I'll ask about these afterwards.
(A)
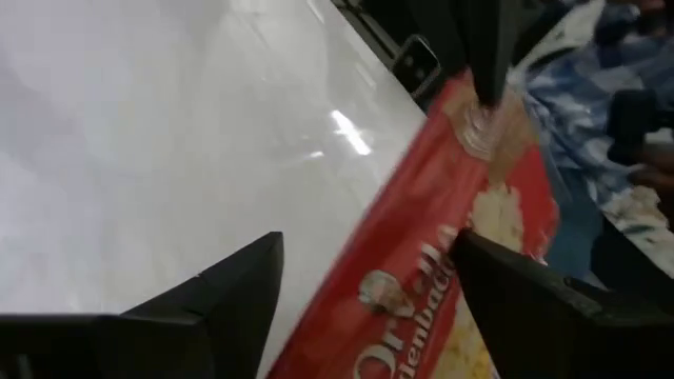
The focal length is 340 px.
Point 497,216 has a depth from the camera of 4.4in.
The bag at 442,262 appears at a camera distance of 3.9in.
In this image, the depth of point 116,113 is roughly 7.1in.
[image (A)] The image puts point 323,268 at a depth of 7.3in.
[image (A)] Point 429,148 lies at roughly 3.7in from the camera.
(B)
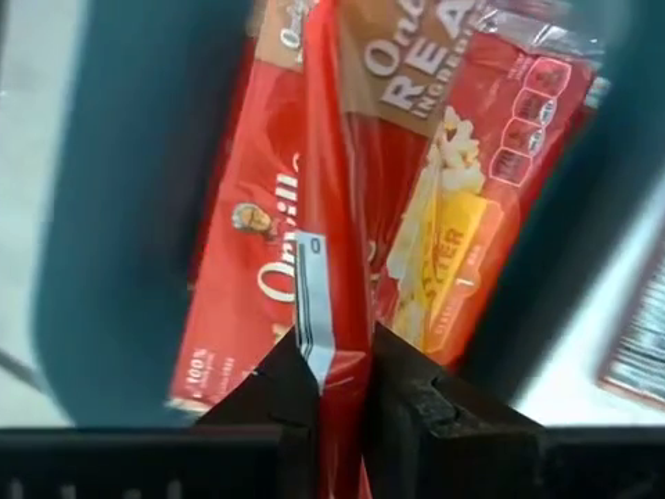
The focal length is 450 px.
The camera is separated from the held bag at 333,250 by 3.1in.
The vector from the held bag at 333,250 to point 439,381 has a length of 1.1in.
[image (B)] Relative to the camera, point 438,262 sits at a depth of 5.8in.
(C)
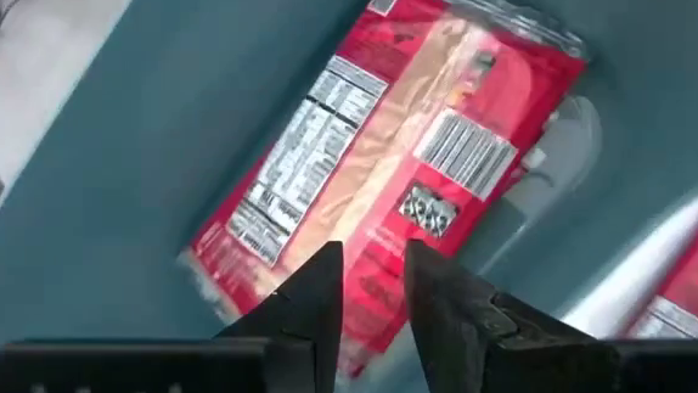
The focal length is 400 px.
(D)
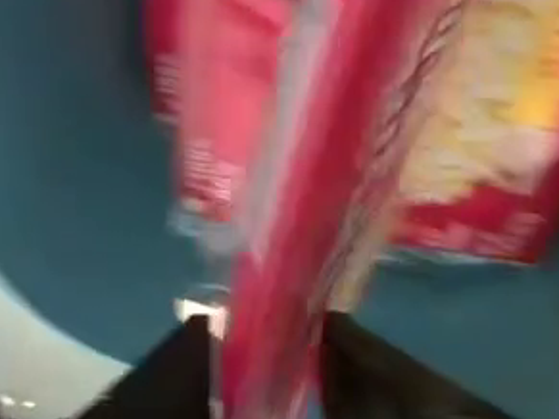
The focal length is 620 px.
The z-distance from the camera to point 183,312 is 7.4in.
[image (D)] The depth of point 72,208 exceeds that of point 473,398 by 4.6in.
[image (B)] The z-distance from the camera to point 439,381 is 2.7in.
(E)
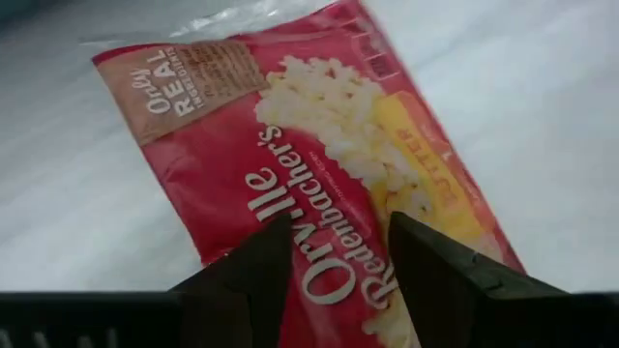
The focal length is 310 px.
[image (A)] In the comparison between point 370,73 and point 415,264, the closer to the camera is point 415,264.
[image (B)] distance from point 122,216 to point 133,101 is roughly 1.8in
